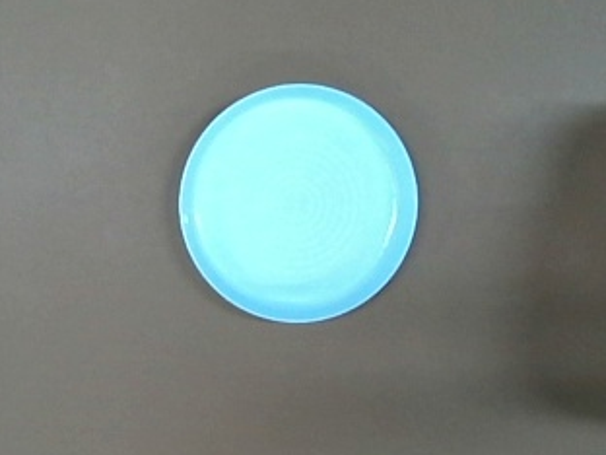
Say the depth of point [290, 222]. (Unit: centimeters)

It's roughly 60.8 cm from the lens.

How far back from the lens is point [529, 43] (centimeters)?

It's roughly 63.2 cm from the lens.

I want to know how far point [605, 189] is from point [234, 269]. (Unit: centimeters)

About 30.6 cm.

